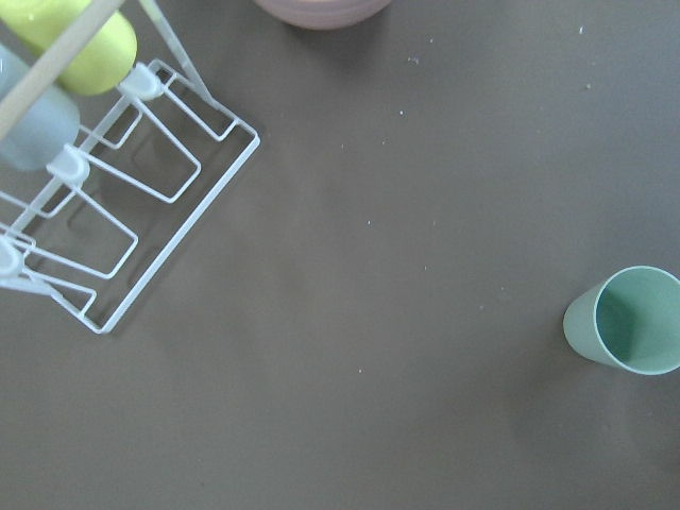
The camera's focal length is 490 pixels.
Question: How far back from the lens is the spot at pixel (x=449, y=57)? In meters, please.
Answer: 0.478 meters.

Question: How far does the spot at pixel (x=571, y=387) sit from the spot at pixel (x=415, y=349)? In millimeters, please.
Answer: 136 millimeters.

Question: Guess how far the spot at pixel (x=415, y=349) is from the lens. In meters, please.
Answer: 0.432 meters.

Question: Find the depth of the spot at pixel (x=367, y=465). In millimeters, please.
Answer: 416 millimeters.

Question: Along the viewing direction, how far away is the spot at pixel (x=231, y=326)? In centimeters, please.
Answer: 43.8 centimeters.

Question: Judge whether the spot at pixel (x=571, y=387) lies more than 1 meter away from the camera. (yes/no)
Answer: No.

